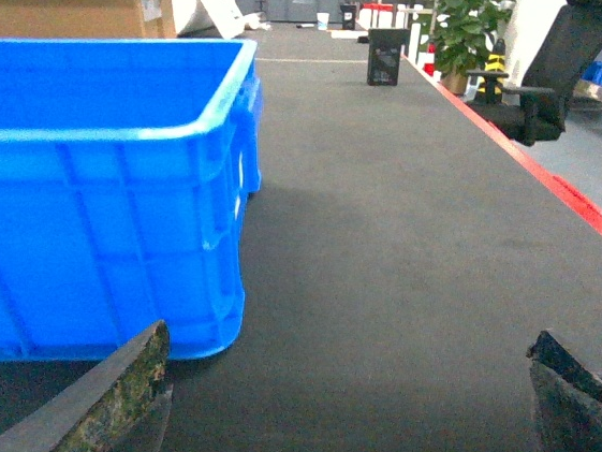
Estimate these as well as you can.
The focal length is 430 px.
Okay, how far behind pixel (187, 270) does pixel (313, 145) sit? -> about 45.0 centimetres
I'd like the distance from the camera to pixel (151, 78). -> about 50.0 centimetres
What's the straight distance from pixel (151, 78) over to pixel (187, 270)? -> about 32.4 centimetres
